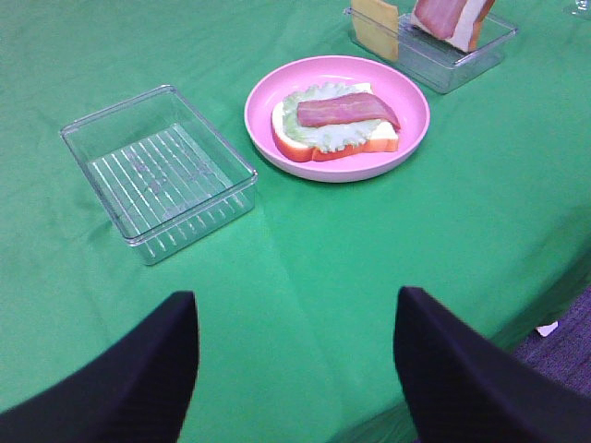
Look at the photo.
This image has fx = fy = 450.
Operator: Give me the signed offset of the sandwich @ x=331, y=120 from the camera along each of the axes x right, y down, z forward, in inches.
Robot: (1.7, -3.6, 20.1)
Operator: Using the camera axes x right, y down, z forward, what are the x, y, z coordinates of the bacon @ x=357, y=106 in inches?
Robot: (2.9, -4.2, 20.4)
